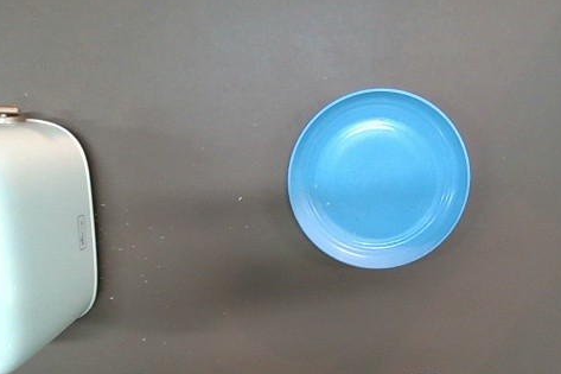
<question>Please estimate how far the white toaster at 6,168 lies from the blue plate at 377,175. Give it in centimetres. Answer in JSON.</question>
<answer>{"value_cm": 35.5}</answer>
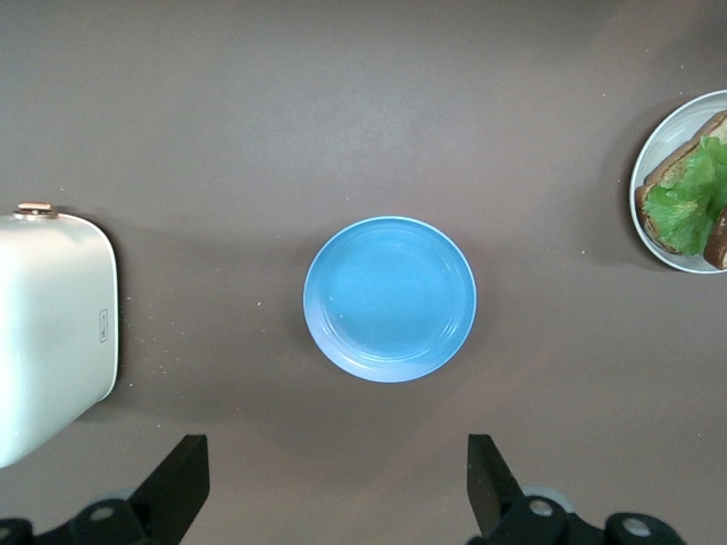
<question>Please estimate how far the toaster at 59,286 lies from the toast at 673,167. Give it in centimetres. Answer in JSON.</question>
<answer>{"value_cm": 63.9}</answer>
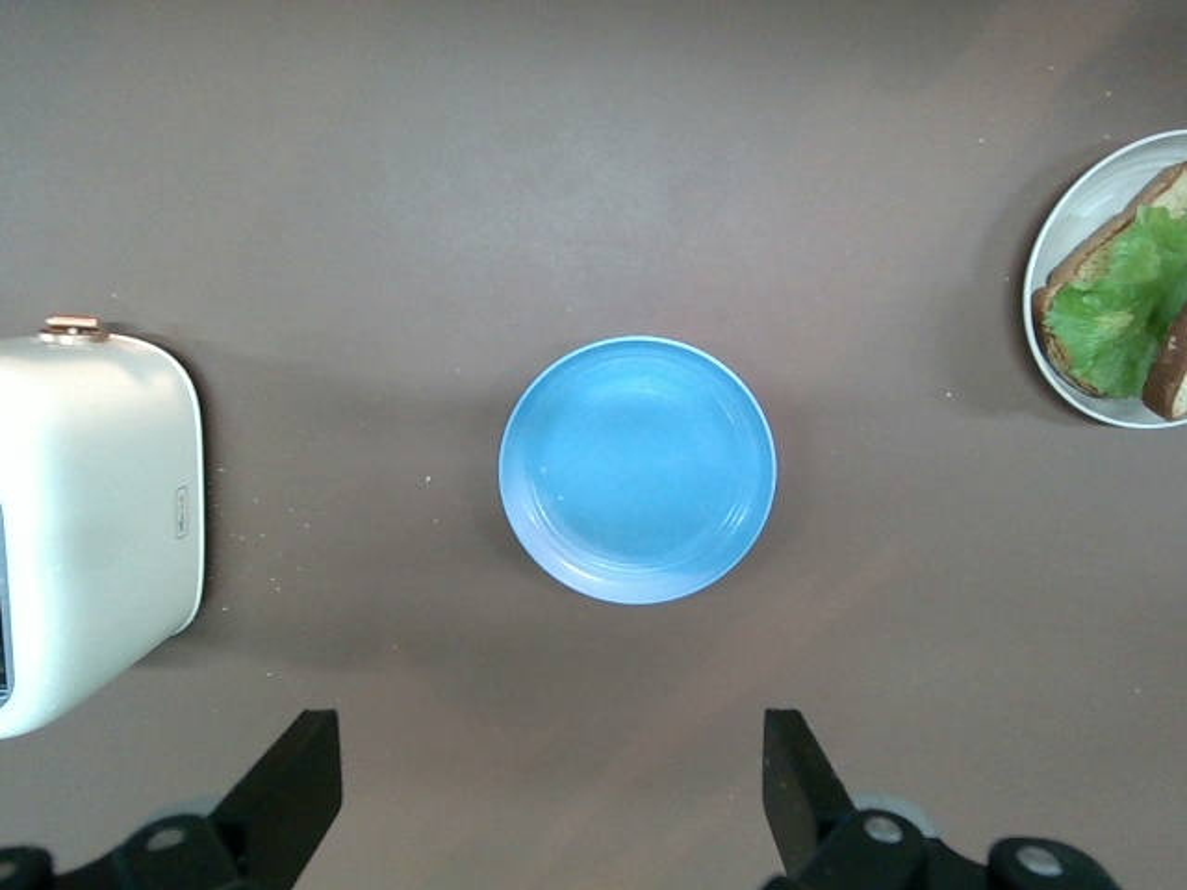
<question>Please estimate how far the toaster at 101,418 lies from the toast at 1089,260. Give it in centimetres. Answer in JSON.</question>
<answer>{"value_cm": 63.7}</answer>
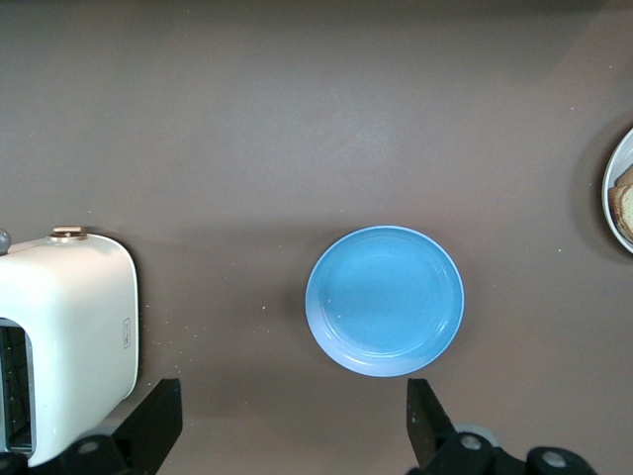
<question>Please estimate how far the glossy blue plate at 386,291 lies from the toaster at 69,294. Give it in centimetres. Answer in JSON.</question>
<answer>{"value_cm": 35.3}</answer>
